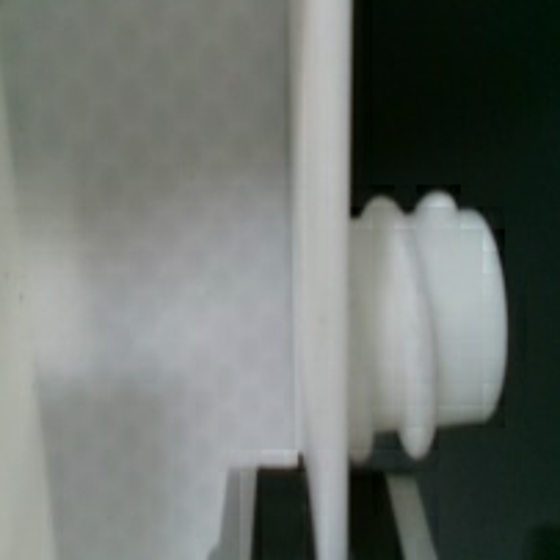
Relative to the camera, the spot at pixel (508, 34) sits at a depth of 4.0 inches.
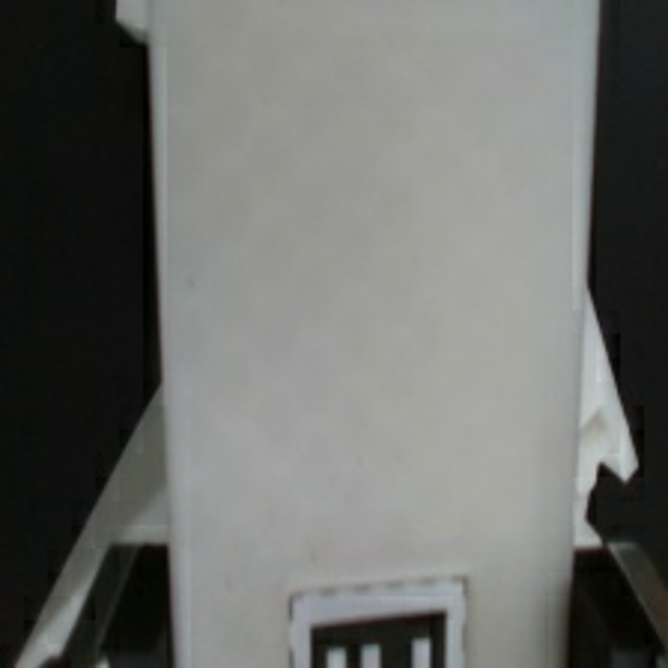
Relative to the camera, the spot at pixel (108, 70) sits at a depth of 8.1 inches.
